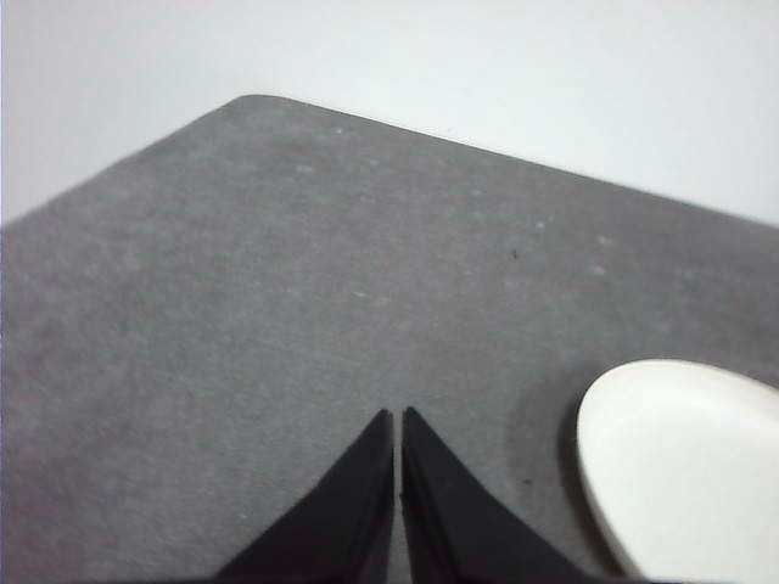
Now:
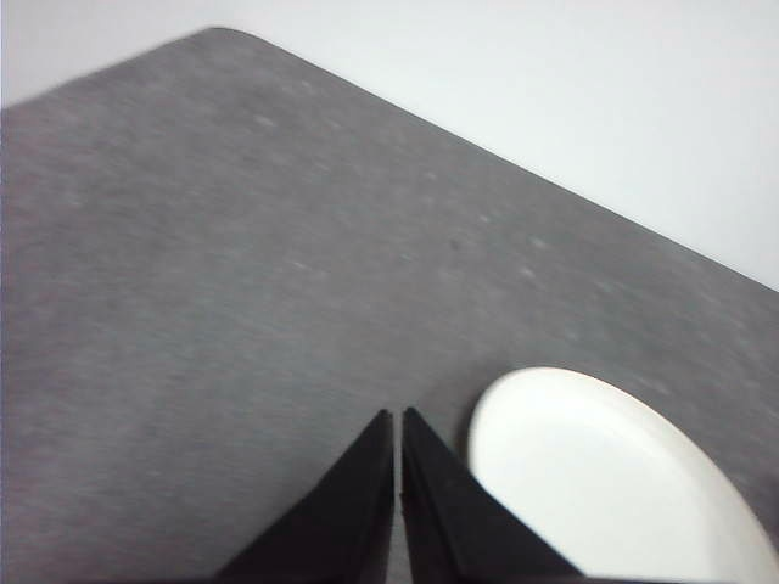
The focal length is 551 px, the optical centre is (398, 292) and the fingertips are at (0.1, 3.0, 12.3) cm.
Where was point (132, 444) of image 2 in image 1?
[218, 489]
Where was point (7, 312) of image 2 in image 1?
[82, 373]
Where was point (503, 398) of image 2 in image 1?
[603, 398]
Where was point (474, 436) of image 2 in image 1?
[580, 443]
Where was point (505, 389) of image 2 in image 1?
[604, 388]
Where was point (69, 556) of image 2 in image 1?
out of view
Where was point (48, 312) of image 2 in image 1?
[120, 368]
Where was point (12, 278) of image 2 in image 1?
[83, 341]
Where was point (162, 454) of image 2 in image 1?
[250, 496]
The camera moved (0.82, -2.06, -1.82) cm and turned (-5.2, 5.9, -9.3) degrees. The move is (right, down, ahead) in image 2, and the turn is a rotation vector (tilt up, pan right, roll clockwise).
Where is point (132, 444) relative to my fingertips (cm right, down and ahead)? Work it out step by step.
Same point in image 1: (218, 489)
Lens distortion: small
Corrected for the turn = (218, 489) rotated by (5.2, -5.9, 9.3) degrees = (132, 405)
Shift in y = 405 − 444 = -39 px
Pixels from centre = 405 − 292 = 113 px
Depth = (focal length × move down − pixels from centre × move ahead) ÷ shift = (551 × (-2.06) − 113 × (-1.82)) ÷ (-39) = (-1135.06 − (-205.66)) ÷ (-39) = -929.4 ÷ (-39) = 23.8 cm
Right of the camera = (x − centre x) × depth ÷ focal length = (132 − 398) × 23.8 ÷ 551 = -11.5 cm
Down from the camera = (y − centre y) × depth ÷ focal length = (444 − 292) × 23.8 ÷ 551 = 6.6 cm
Offset = (right, down, depth) − fingertips = (-11.5, 6.6, 23.8) − (0.1, 3.0, 12.3) = (-11.6, 3.6, 11.5) cm
Between the fingers? no
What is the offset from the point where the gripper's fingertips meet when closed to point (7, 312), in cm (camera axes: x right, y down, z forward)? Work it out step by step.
Same point in image 1: (82, 373)
Lens distortion: small
Corrected for the turn = (82, 373) rotated by (5.2, -5.9, 9.3) degrees = (-2, 266)
Shift in y = 266 − 312 = -46 px
Pixels from centre = 266 − 292 = -26 px
Depth = (focal length × move down − pixels from centre × move ahead) ÷ shift = (551 × (-2.06) − (-26) × (-1.82)) ÷ (-46) = (-1135.06 − 47.32) ÷ (-46) = -1182.38 ÷ (-46) = 25.7 cm
Right of the camera ≈ -18.1 cm
Down from the camera ≈ 0.9 cm
Offset = (right, down, depth) − fingertips = (-18.1, 0.9, 25.7) − (0.1, 3.0, 12.3) = (-18.2, -2.1, 13.4) cm
Between the fingers? no
